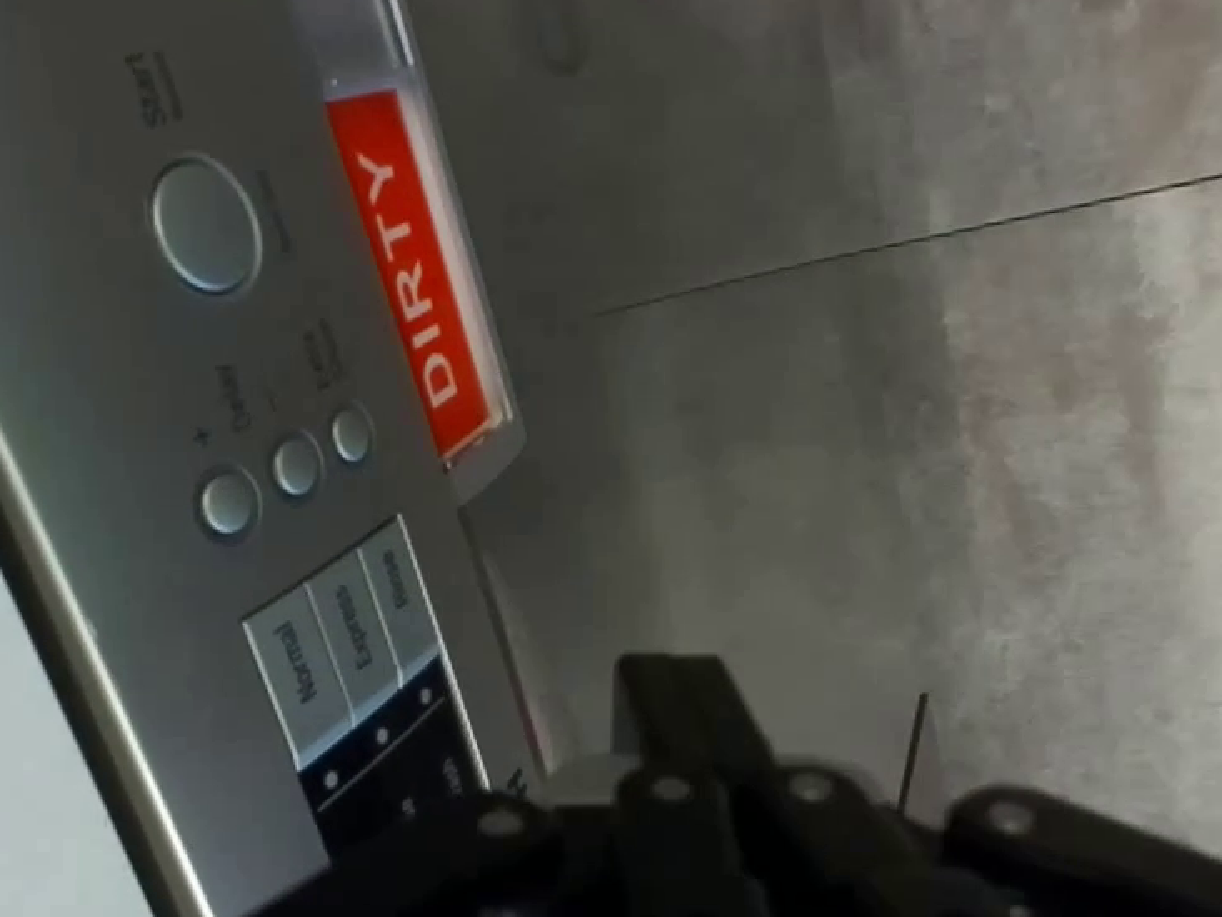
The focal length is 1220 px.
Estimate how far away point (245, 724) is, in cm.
19.9
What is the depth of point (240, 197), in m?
0.202
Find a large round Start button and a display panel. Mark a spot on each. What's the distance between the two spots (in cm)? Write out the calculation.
Large round Start button: pixel (204, 224), depth ≈ 19.5 cm
Display panel: pixel (382, 772), depth ≈ 22.6 cm
Offset across the image ≈ 9.6 cm
Depth offset = 22.6 − 19.5 = 3.1 cm
Total distance = √(offset across the image² + depth offset²) = √(9.6² + 3.1²) = 10.1 cm
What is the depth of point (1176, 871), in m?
0.112
